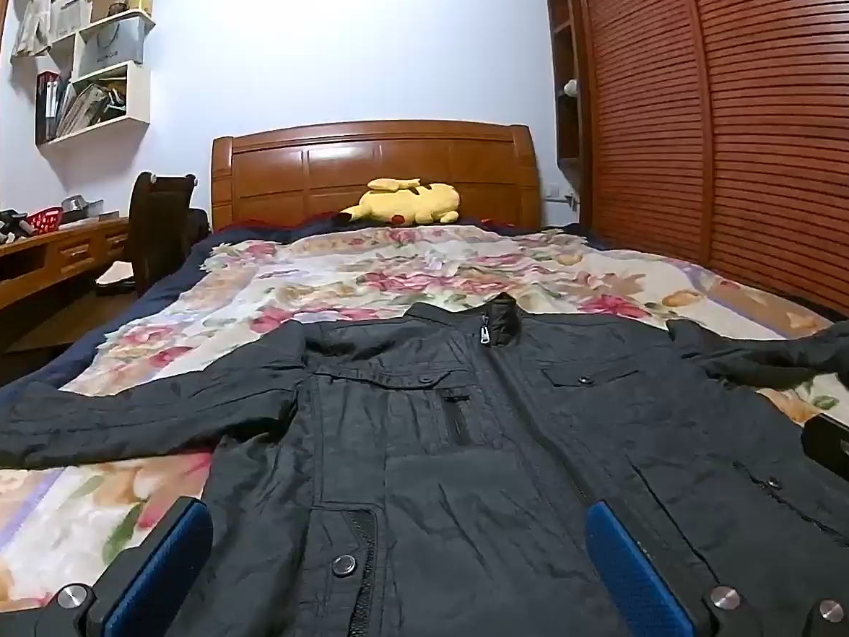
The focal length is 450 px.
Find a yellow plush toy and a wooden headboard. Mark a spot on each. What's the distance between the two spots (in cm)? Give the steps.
Yellow plush toy: pixel (393, 201), depth ≈ 154.1 cm
Wooden headboard: pixel (281, 178), depth ≈ 163.1 cm
Difference in the image plane ≈ 47.9 cm
Depth difference = 163.1 - 154.1 = 9.0 cm
Distance = sqrt(difference in the image plane^2 + depth difference^2) = sqrt(47.9^2 + 9.0^2) = 48.7 cm
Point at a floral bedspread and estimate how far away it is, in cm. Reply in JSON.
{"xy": [68, 536], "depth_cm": 23.7}
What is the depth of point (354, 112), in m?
1.634
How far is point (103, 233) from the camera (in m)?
1.405
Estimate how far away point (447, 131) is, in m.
1.666
